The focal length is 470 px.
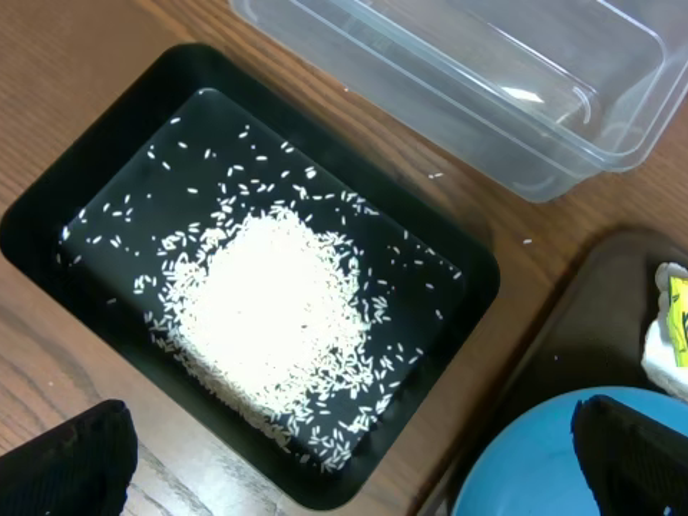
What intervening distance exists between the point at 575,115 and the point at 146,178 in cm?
32.8

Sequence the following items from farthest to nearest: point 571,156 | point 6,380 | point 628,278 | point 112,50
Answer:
point 112,50 > point 628,278 > point 6,380 > point 571,156

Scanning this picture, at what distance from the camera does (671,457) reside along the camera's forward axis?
0.07m

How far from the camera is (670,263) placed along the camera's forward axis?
32.8cm

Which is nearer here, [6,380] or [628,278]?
[6,380]

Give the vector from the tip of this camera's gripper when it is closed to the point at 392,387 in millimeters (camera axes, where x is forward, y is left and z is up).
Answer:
(213, -31, -52)

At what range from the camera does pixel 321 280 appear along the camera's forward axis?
0.32 metres

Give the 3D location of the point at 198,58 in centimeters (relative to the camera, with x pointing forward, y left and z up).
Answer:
(32.6, 10.2, 14.0)

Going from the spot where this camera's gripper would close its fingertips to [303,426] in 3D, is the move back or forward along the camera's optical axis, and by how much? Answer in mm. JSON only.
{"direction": "forward", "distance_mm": 206}

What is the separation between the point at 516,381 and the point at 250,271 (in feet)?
0.64

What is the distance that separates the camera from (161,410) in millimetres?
303

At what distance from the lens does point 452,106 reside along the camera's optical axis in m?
0.29

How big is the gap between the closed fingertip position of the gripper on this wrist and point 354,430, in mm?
221

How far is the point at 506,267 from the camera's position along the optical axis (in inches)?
12.98

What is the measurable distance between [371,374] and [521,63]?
0.27 meters

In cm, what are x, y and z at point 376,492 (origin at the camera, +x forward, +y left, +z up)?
(29.5, -2.1, -15.0)

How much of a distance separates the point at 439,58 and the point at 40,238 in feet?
0.91

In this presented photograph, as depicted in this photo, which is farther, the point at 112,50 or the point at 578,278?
the point at 112,50

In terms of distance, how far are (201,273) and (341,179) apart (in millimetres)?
118

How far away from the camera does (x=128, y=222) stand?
1.070ft

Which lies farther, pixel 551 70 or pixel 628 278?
pixel 551 70

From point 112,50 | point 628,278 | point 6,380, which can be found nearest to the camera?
point 6,380

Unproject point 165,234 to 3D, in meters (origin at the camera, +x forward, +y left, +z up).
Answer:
(0.325, 0.124, 0.016)

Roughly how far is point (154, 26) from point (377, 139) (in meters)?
0.20

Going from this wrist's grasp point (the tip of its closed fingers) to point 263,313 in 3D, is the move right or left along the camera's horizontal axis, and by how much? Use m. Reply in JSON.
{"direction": "left", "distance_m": 0.055}

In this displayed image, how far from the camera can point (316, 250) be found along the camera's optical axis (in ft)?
1.07

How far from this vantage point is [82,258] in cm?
32.1
